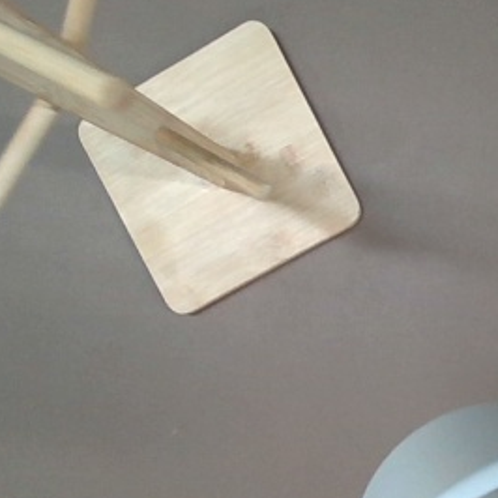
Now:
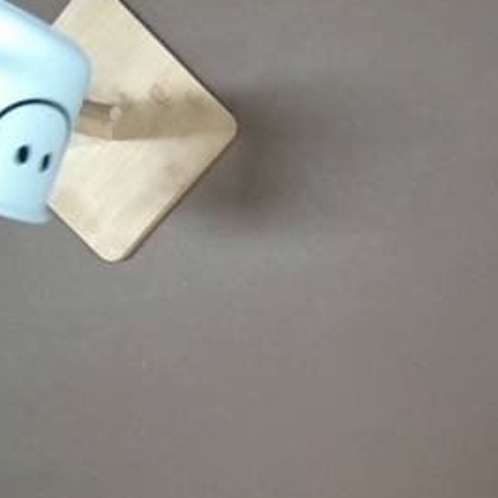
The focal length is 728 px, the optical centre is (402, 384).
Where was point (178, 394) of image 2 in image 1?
[201, 473]
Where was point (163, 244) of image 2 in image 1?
[239, 311]
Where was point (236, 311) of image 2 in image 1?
[294, 407]
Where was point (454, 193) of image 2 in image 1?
out of view
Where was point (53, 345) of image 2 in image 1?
[80, 378]
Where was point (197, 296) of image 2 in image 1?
[257, 377]
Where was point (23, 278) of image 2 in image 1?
[73, 297]
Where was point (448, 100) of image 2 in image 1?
out of view
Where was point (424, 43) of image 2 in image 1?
out of view
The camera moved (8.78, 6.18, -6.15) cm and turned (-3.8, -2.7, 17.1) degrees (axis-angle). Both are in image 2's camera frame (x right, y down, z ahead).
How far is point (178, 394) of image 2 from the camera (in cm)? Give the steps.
Match in image 1: (201, 473)
Lens distortion: small
Corrected for the turn = (201, 473) rotated by (3.8, 2.7, -17.1) degrees = (266, 473)
Parallax in x = 266 - 178 = 88 px
Pixels from centre = 266 - 402 = -136 px
Depth = (focal length * move right - pixels from centre * move ahead) / parallax = (728 * 8.78 - (-136) * (-6.15)) / 88 = (6391.84 - 836.4) / 88 = 5555.44 / 88 = 63.1 cm
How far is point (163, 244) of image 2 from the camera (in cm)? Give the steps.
Match in image 1: (239, 311)
Lens distortion: small
Corrected for the turn = (239, 311) rotated by (3.8, 2.7, -17.1) degrees = (252, 310)
Parallax in x = 252 - 163 = 89 px
Pixels from centre = 252 - 402 = -150 px
Depth = (focal length * move right - pixels from centre * move ahead) / parallax = (728 * 8.78 - (-150) * (-6.15)) / 89 = (6391.84 - 922.5) / 89 = 5469.34 / 89 = 61.5 cm
